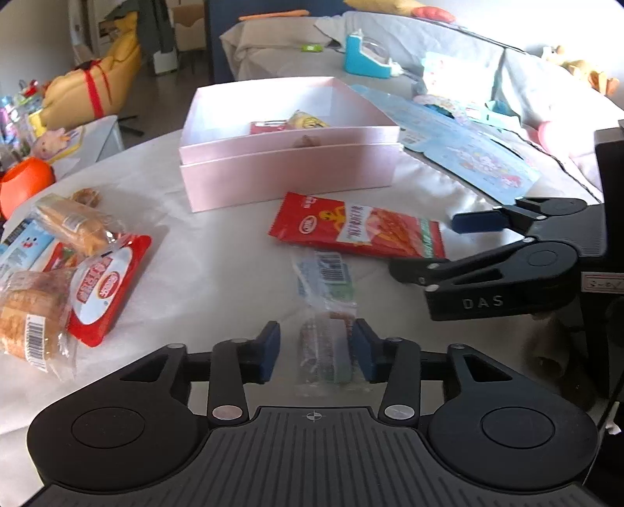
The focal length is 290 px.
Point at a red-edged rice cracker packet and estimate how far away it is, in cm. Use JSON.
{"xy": [319, 222], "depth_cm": 23.5}
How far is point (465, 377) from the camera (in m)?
0.070
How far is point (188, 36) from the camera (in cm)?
203.6
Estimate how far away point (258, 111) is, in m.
0.376
